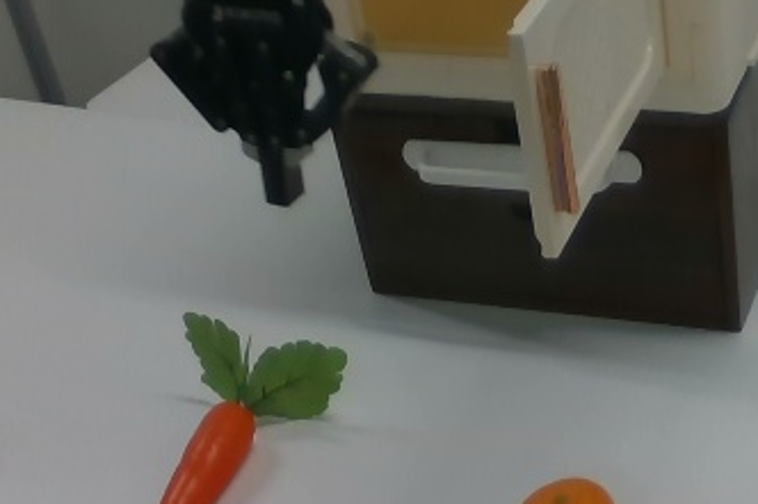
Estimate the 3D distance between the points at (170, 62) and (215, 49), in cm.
4.0
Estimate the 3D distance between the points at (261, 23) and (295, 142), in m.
0.070
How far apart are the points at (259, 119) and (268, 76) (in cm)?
3.7
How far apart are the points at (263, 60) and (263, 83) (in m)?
0.015
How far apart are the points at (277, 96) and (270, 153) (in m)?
0.040
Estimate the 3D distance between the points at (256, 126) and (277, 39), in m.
0.057
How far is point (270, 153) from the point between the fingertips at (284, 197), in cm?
3.5
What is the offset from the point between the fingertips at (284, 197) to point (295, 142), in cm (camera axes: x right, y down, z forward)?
1.2, -2.9, -3.2
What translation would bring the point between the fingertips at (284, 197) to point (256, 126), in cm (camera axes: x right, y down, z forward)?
-0.9, -3.8, -3.3
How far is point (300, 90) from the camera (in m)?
0.760
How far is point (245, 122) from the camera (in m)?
0.759
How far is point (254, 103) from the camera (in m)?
0.755
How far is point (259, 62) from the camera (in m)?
0.726
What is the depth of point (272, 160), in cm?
76.7
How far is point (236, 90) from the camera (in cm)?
74.4
